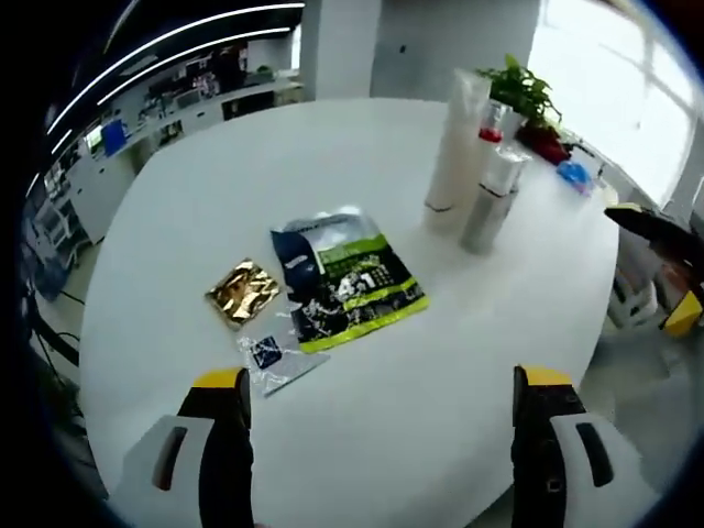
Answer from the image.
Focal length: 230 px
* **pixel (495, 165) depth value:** 0.181 m.
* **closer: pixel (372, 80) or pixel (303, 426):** Pixel (303, 426).
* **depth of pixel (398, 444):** 0.130 m.
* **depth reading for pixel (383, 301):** 0.203 m.
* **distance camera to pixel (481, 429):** 0.136 m.
